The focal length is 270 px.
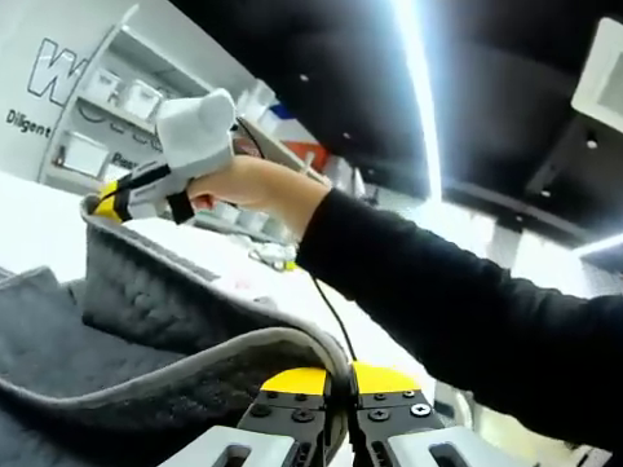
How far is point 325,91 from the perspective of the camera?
327.0cm

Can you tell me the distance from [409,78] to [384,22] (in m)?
0.780

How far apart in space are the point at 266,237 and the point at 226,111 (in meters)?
3.592

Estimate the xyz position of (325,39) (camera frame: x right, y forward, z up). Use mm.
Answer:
(91, 2240, 1943)

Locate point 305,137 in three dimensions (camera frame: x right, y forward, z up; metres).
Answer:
(-0.128, 4.881, 1.777)

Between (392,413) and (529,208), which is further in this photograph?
(529,208)

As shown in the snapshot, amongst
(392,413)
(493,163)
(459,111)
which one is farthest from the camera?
(493,163)

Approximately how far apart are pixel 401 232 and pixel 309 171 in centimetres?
394.8

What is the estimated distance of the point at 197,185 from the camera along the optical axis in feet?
0.831

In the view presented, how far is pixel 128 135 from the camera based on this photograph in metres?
2.184

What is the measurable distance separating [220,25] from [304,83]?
4.509 ft

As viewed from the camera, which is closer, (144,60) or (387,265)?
(387,265)

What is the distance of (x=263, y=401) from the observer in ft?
0.244

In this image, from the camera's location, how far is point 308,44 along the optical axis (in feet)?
7.874

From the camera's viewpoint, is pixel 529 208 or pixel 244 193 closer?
pixel 244 193

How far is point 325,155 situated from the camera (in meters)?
5.303

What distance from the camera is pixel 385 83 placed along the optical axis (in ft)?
8.674

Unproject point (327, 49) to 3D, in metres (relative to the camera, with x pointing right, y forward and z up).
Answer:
(0.127, 2.403, 1.928)

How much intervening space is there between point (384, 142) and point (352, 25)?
235.8 cm

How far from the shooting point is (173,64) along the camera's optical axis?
1743 mm

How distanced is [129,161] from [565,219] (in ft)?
20.285

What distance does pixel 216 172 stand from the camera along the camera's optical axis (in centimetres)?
25.7

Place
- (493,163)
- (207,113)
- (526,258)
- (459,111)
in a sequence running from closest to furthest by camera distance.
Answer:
(207,113)
(459,111)
(493,163)
(526,258)
